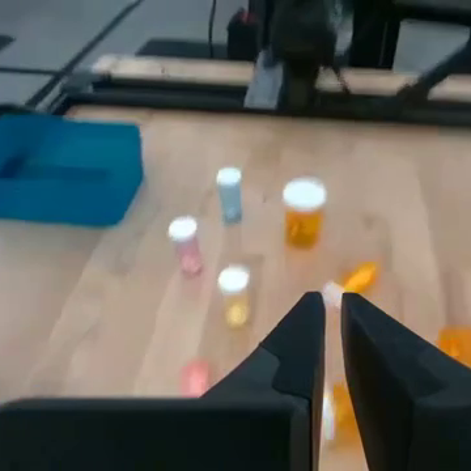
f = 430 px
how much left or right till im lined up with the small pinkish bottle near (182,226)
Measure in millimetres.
119 mm left
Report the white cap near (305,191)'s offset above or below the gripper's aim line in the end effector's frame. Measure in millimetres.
49 mm down
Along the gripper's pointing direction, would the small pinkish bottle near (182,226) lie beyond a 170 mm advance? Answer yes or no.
Yes
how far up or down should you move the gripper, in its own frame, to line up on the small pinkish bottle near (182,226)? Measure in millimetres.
72 mm down
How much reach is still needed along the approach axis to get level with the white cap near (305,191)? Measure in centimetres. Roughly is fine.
Approx. 34 cm
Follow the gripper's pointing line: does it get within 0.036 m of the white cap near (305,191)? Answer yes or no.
No
